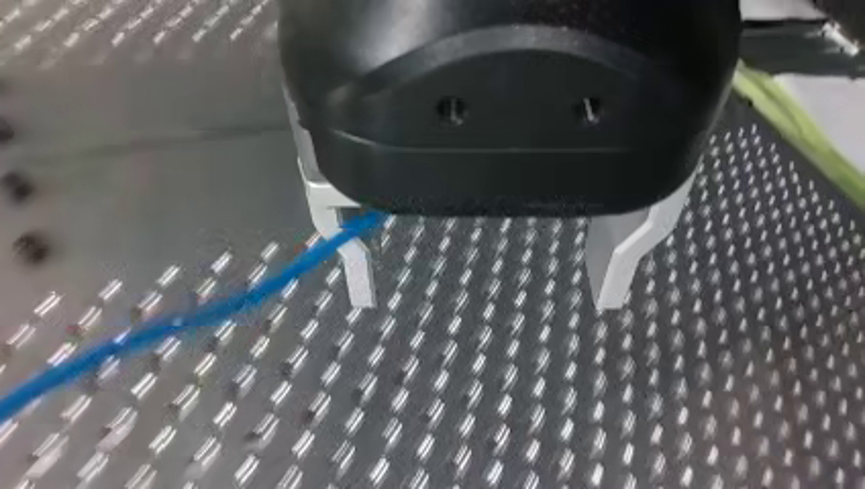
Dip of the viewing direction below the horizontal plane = 46 degrees
